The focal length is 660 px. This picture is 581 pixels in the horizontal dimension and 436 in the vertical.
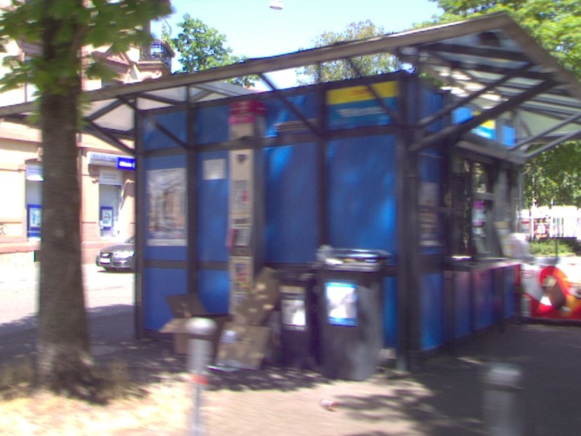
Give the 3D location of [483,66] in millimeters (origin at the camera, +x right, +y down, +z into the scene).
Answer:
(1906, -1432, 6485)

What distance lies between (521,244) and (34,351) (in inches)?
236

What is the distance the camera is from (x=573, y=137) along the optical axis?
8.47m

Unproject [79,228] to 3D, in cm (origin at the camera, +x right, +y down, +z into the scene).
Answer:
(-160, 8, 501)

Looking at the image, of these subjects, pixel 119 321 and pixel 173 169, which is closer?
pixel 173 169

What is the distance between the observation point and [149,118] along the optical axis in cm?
688

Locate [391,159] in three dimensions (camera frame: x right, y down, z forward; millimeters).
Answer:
(953, -530, 6158)

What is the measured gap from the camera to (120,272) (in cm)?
2244

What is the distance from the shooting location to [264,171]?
6891 millimetres

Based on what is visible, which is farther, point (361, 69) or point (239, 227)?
point (239, 227)

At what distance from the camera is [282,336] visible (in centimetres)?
636

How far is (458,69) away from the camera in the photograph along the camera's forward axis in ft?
22.1

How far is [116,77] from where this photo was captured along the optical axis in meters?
4.75

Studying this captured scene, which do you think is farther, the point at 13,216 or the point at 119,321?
the point at 13,216

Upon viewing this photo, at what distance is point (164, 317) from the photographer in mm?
7789

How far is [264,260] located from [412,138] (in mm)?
1961

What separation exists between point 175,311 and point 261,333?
1.34 metres

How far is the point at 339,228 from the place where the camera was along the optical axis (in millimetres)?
6454

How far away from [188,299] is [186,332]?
784 mm

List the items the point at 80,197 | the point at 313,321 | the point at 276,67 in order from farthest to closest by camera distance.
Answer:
the point at 313,321 > the point at 276,67 > the point at 80,197

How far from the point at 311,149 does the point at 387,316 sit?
1788 millimetres

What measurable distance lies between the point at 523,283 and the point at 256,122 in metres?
4.44

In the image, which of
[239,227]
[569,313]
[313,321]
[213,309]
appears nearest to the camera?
[313,321]
